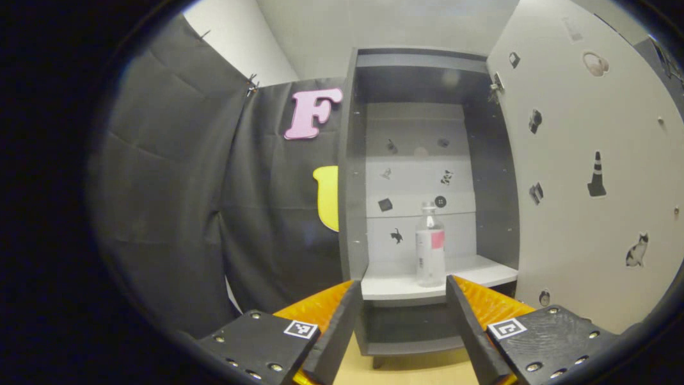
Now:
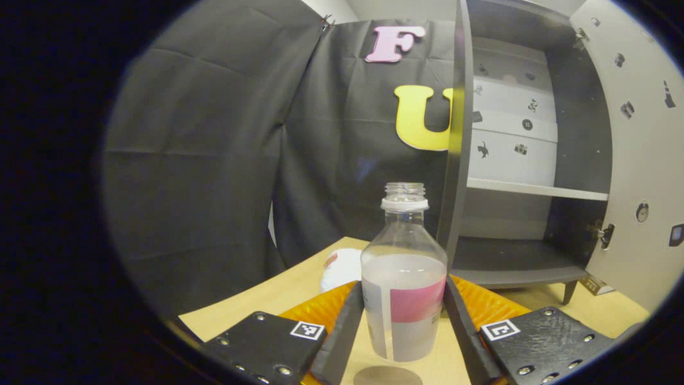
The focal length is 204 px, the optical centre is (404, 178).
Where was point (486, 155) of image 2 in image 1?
[400, 240]
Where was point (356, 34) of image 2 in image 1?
[276, 102]
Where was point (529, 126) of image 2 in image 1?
[442, 203]
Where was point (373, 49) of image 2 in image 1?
[291, 123]
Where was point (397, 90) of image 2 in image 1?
[316, 173]
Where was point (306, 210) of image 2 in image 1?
[257, 289]
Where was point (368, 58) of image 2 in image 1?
[286, 135]
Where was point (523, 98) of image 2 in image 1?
[436, 171]
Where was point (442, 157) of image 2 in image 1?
hidden
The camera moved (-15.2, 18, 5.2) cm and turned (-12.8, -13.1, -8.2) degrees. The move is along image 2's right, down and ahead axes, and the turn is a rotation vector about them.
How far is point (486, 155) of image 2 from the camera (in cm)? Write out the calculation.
In image 1: (400, 240)
Lens distortion: too large to triangulate
Depth by eye ≈ 63.2 cm
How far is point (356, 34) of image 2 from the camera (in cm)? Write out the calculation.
In image 1: (276, 102)
Lens distortion: too large to triangulate
Depth by eye ≈ 87.8 cm
